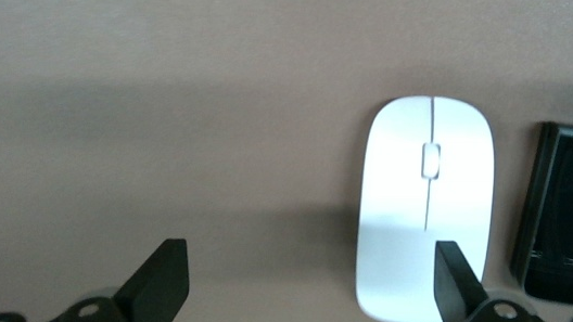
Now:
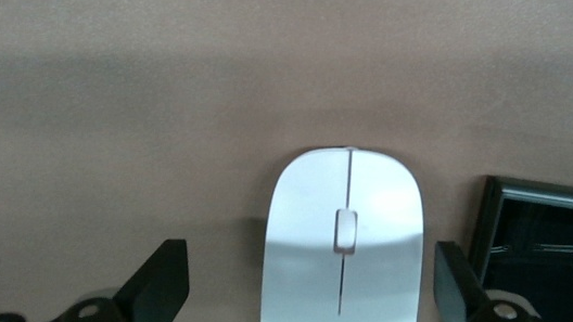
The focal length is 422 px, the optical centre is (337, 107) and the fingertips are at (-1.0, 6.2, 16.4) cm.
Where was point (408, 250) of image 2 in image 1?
[482, 179]
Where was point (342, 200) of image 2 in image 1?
[427, 135]
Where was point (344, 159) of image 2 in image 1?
[428, 103]
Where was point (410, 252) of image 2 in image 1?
[484, 180]
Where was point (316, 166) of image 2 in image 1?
[405, 108]
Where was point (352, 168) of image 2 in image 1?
[434, 110]
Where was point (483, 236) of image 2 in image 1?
[541, 171]
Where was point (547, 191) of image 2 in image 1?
out of view
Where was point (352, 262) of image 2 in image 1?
[436, 189]
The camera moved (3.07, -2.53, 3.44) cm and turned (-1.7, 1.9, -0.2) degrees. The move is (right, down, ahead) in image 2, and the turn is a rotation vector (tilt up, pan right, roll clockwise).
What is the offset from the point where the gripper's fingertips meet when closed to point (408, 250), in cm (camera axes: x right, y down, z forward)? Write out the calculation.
Same point in image 1: (482, 179)
Lens distortion: small
With the camera's turn undone = (482, 179) rotated by (1.7, -1.9, 0.2) degrees = (466, 166)
Disparity in y = 166 - 250 = -84 px
Pixels from centre = 166 - 107 = 59 px
Depth = (focal length × move down - pixels from centre × move ahead) / disparity = (422 × (-2.53) - 59 × 3.44) / (-84) = (-1067.66 - 202.96) / (-84) = -1270.62 / (-84) = 15.1 cm
Right of the camera = (x - centre x) × depth / focal length = (408 - 337) × 15.1 / 422 = 2.5 cm
Down from the camera = (y - centre y) × depth / focal length = (250 - 107) × 15.1 / 422 = 5.1 cm
From the fingertips = (right, down, depth) - fingertips = (2.5, 5.1, 15.1) - (-1.0, 6.2, 16.4) = (3.5, -1.1, -1.3) cm
Between the fingers? maybe
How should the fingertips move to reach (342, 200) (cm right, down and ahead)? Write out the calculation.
Same point in image 1: (427, 135)
Lens distortion: small
With the camera's turn undone = (427, 135) rotated by (1.7, -1.9, 0.2) degrees = (412, 123)
Disparity in y = 123 - 200 = -77 px
Pixels from centre = 123 - 107 = 16 px
Depth = (focal length × move down - pixels from centre × move ahead) / disparity = (422 × (-2.53) - 16 × 3.44) / (-77) = (-1067.66 - 55.04) / (-77) = -1122.7 / (-77) = 14.6 cm
Right of the camera = (x - centre x) × depth / focal length = (342 - 337) × 14.6 / 422 = 0.2 cm
Down from the camera = (y - centre y) × depth / focal length = (200 - 107) × 14.6 / 422 = 3.2 cm
From the fingertips = (right, down, depth) - fingertips = (0.2, 3.2, 14.6) - (-1.0, 6.2, 16.4) = (1.2, -3.0, -1.8) cm
Between the fingers? no
